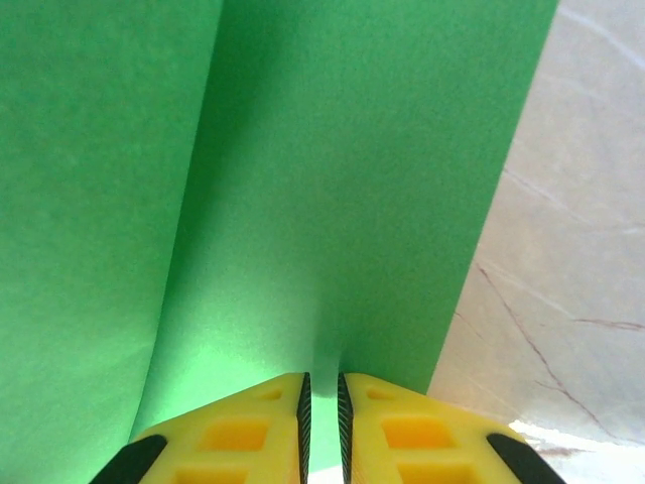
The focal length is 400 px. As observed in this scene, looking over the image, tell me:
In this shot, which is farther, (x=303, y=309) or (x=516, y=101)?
(x=303, y=309)

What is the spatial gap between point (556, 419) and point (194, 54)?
93 mm

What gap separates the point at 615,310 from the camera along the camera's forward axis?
2.40 inches

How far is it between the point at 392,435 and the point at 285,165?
5.2cm

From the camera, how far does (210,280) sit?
90 mm

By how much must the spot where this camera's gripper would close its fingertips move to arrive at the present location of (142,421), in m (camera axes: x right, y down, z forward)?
(-0.055, 0.019, 0.027)

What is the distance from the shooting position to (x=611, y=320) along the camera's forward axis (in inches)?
2.43

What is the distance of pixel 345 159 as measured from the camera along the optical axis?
69 millimetres

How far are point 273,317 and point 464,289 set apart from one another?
0.04 metres

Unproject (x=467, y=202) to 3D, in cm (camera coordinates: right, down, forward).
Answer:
(2.4, -0.7, 6.4)

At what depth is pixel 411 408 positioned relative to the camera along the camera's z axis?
0.233 feet

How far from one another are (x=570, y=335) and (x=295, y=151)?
0.06m

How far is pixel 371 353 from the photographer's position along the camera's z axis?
84 millimetres

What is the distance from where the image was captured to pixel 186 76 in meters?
0.07

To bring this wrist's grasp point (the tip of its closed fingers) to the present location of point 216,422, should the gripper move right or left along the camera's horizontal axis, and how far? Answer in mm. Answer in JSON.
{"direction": "left", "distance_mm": 19}

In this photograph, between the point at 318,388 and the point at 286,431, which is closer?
the point at 286,431

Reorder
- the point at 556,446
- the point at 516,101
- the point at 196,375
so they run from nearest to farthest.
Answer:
the point at 516,101, the point at 556,446, the point at 196,375

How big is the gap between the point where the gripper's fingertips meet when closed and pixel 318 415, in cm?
0.8

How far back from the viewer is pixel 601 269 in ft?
0.20

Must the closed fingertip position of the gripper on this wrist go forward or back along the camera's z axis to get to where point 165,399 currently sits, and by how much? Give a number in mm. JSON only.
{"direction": "forward", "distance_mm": 20}

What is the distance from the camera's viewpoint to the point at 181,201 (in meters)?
0.08

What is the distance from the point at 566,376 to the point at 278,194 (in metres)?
0.06

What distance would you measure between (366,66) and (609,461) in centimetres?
8.3

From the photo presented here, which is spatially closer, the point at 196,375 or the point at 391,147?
the point at 391,147

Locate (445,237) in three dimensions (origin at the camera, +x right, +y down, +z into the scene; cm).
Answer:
(2.2, -0.1, 6.8)

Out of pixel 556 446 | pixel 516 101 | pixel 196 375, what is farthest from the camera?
pixel 196 375

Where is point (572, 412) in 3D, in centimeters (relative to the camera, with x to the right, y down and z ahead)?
(4.7, 3.1, 7.2)
